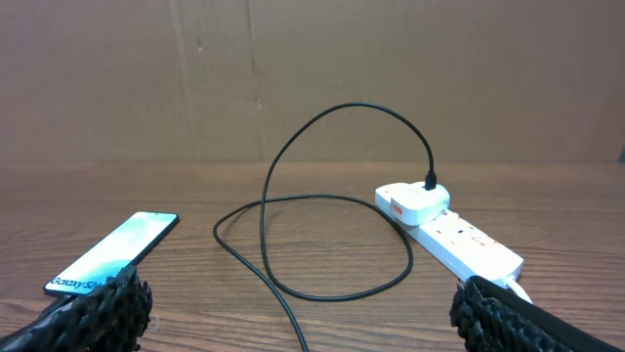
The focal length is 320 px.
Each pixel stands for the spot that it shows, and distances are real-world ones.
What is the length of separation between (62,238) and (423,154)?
0.611 meters

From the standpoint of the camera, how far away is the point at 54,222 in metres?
0.482

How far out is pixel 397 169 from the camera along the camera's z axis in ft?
1.943

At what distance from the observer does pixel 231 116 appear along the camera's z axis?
2.066 feet

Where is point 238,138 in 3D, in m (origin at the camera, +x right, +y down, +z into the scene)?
(-0.144, -0.074, 0.647)

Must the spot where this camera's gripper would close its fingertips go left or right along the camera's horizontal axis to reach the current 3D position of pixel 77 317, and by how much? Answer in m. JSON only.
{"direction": "left", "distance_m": 0.049}

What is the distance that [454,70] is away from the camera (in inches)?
21.63

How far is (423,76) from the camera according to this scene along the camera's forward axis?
1.834 ft

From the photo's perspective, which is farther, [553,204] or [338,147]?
[338,147]

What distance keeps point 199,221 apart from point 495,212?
0.428 m

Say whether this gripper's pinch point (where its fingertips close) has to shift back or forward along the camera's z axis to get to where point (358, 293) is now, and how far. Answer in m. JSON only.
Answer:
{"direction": "forward", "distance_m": 0.232}

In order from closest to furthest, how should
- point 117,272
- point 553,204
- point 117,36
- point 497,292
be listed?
point 497,292 → point 117,272 → point 553,204 → point 117,36

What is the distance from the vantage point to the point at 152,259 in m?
0.392

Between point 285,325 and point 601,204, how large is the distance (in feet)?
1.588

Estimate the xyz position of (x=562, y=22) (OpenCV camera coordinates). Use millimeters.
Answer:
(403, -242, 502)

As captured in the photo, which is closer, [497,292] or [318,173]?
[497,292]

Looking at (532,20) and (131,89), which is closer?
(532,20)

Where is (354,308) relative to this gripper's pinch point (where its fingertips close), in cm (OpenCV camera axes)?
(4.4, 9.7, 21.8)

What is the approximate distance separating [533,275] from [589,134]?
39.2 centimetres

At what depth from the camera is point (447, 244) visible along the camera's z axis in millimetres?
354

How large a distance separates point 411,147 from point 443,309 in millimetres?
364

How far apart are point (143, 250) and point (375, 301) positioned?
0.289 m

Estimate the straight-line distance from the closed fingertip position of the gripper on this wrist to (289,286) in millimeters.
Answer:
263

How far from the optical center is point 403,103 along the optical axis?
581 mm

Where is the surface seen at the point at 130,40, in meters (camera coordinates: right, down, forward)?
(-0.336, -0.251, 0.590)

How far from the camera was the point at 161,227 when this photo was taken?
440 millimetres

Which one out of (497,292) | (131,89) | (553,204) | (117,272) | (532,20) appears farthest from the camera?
(131,89)
